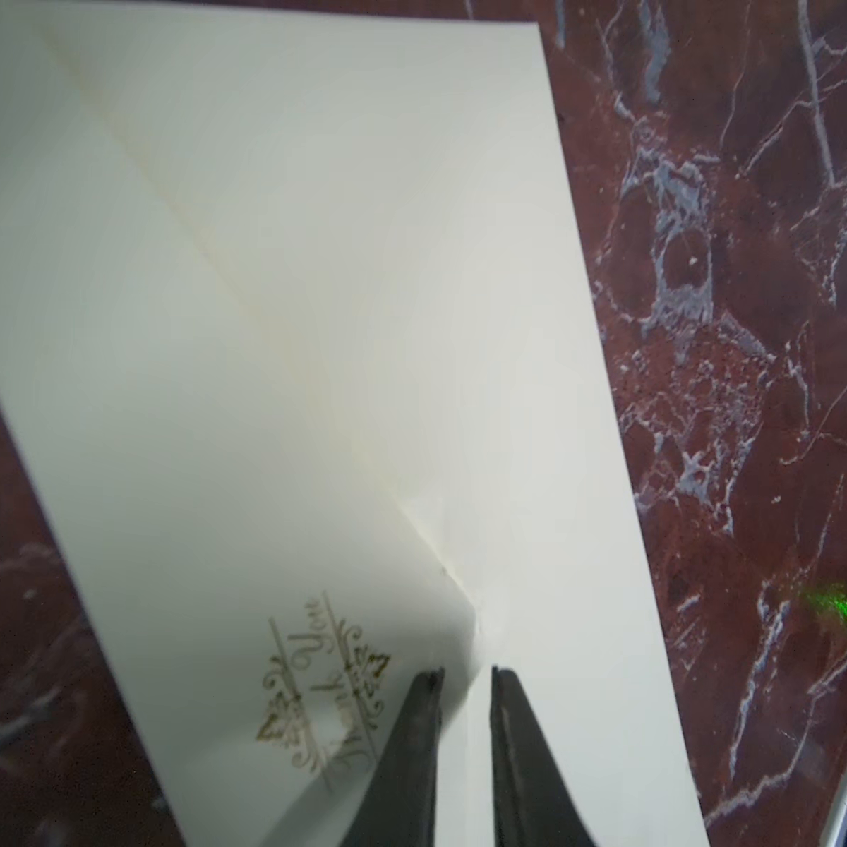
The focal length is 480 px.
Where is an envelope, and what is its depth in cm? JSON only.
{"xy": [245, 216], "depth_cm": 8.0}
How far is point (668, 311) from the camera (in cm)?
13.2
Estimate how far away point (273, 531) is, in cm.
8.3
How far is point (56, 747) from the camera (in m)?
0.071
